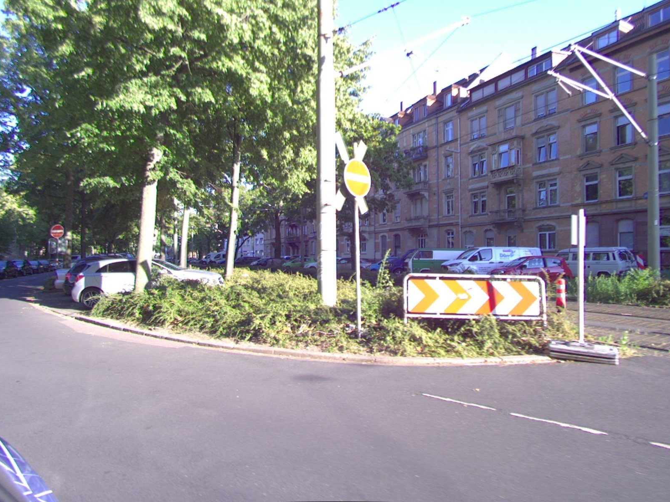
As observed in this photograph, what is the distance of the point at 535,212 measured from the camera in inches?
1346

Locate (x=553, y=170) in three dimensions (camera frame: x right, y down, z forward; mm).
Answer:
(17222, -6160, 32621)

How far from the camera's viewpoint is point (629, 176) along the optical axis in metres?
34.2

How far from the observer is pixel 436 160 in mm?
44508

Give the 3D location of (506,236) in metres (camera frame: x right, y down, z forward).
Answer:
(15.19, -1.29, 36.88)

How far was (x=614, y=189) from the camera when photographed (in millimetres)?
28722

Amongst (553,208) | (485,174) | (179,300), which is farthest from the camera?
(485,174)

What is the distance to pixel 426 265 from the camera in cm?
2318

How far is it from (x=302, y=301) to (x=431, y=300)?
8.07 feet

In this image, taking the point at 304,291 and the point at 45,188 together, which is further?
the point at 45,188

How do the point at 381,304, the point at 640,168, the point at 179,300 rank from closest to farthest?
the point at 381,304 < the point at 179,300 < the point at 640,168

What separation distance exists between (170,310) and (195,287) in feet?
3.56

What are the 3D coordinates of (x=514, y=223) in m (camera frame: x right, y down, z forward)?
(15.57, -2.35, 36.01)

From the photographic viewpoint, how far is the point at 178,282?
31.9ft

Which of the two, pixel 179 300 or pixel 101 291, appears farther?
pixel 101 291

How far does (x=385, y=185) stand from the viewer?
30.9 m

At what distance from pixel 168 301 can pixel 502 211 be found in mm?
33949

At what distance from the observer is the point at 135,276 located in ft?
40.5

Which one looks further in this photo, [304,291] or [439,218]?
[439,218]

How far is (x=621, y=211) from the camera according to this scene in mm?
28359

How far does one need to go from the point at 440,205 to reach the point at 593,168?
52.6 ft

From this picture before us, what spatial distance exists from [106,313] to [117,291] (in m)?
0.74

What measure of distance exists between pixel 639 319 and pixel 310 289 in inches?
261
